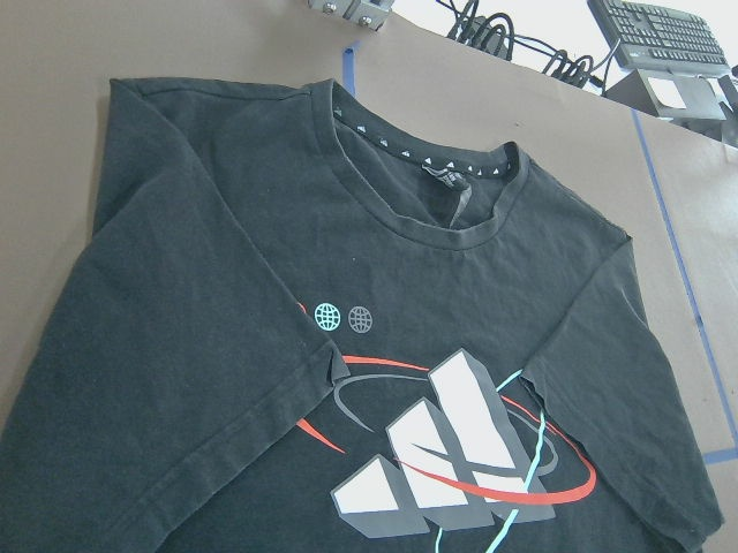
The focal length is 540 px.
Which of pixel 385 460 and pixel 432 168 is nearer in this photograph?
pixel 385 460

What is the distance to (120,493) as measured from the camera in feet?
0.813

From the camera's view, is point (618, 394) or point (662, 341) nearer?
point (618, 394)

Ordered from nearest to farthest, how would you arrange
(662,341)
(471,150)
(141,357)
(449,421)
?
1. (141,357)
2. (449,421)
3. (471,150)
4. (662,341)

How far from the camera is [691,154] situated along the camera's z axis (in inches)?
27.26

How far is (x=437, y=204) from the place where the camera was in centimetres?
42.0

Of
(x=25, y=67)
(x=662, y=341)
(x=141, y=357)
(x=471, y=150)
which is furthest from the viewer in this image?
(x=662, y=341)

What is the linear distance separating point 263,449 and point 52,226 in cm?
16.0

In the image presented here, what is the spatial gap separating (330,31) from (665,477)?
1.451 feet

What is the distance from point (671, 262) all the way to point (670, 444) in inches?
8.75

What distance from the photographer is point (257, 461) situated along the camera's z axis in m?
0.286

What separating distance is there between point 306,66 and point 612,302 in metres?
0.332

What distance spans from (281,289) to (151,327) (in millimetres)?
78

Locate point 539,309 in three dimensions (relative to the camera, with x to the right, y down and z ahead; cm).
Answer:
(13.8, 2.4, 43.7)

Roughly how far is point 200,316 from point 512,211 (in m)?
0.285

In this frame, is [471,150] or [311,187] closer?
[311,187]

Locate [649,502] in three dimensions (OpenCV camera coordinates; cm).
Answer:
(21.5, 17.2, 41.1)

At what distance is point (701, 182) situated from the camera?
680mm

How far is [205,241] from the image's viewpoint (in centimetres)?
31.1

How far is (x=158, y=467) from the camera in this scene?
0.852ft

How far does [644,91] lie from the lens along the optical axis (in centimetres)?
78.6

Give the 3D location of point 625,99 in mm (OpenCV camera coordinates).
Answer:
(385, -271, 806)

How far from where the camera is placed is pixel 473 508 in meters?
0.343
